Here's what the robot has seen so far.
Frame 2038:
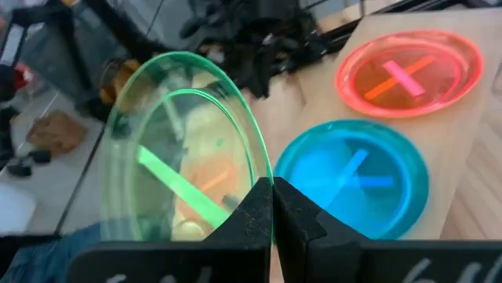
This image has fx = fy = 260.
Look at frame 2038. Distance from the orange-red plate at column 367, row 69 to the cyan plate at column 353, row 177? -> approximately 17.8 cm
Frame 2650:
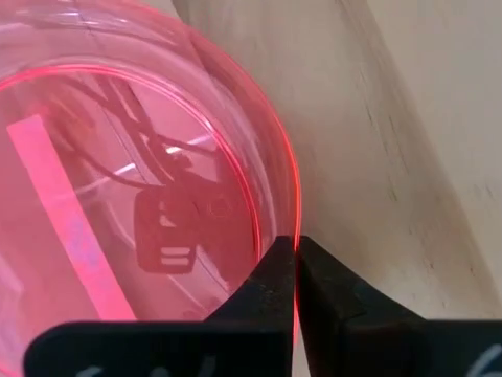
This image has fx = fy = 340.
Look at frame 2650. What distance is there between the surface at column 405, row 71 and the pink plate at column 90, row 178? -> approximately 10.6 cm
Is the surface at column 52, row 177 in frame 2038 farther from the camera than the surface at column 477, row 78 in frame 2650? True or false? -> true
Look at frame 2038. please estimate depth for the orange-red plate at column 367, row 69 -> approximately 36.9 cm
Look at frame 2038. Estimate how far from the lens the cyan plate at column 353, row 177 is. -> approximately 28.3 cm
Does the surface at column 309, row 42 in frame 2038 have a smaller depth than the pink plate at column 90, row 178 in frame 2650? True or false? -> false
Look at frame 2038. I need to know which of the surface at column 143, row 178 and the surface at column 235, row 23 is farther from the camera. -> the surface at column 235, row 23
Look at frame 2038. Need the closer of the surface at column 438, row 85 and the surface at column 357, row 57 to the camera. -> the surface at column 438, row 85
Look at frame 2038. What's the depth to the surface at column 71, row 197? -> approximately 209.8 cm
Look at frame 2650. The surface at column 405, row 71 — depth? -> approximately 9.5 cm
